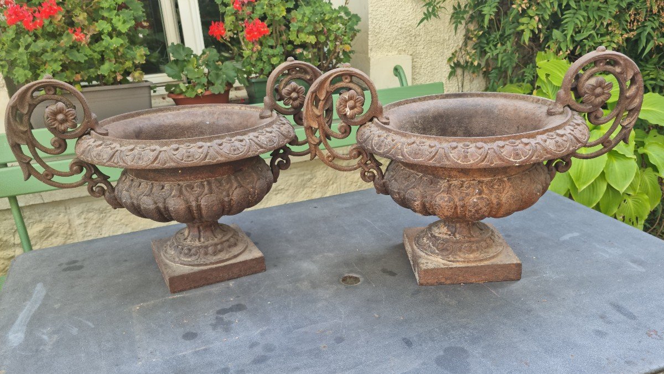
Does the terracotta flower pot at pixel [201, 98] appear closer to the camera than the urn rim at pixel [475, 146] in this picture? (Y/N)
N

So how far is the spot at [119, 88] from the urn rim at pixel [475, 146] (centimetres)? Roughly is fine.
104 centimetres

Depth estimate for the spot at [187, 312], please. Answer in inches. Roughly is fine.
49 inches

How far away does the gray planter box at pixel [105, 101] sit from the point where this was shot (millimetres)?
1766 millimetres

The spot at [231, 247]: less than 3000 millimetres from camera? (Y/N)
Y

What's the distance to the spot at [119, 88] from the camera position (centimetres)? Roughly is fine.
176 centimetres

